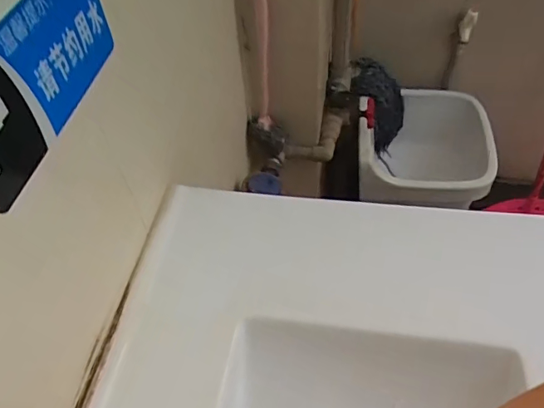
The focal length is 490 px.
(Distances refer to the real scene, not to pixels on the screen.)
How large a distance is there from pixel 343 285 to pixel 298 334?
0.176 metres

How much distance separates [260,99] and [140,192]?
0.468 metres

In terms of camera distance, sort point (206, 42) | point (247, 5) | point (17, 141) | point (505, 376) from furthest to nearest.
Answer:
point (206, 42)
point (247, 5)
point (505, 376)
point (17, 141)

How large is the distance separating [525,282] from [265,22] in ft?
1.796

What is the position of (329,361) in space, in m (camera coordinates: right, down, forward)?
(0.056, 0.151, 0.463)

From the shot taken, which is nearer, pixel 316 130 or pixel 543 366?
pixel 543 366

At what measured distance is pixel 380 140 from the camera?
4.412ft

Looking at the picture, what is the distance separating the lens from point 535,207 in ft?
4.346

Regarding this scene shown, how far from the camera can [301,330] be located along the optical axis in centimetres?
47.1

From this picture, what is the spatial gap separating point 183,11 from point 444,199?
68.2 centimetres

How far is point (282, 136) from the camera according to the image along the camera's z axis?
3.262 feet

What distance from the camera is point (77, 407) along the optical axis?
1.387 feet

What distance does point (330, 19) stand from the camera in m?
0.950

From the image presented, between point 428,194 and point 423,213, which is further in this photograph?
point 428,194

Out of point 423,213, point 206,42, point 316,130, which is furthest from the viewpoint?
point 316,130

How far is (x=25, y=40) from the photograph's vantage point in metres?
0.325

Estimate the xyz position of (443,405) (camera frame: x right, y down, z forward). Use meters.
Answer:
(0.155, 0.182, 0.432)

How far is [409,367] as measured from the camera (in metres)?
0.442

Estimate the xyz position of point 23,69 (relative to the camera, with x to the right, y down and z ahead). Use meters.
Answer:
(-0.159, -0.086, 0.325)

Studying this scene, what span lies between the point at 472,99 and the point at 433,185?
35.5 cm

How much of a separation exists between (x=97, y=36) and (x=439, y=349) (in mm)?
404

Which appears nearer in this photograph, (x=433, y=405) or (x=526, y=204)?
(x=433, y=405)

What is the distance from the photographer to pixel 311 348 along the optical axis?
0.467 meters
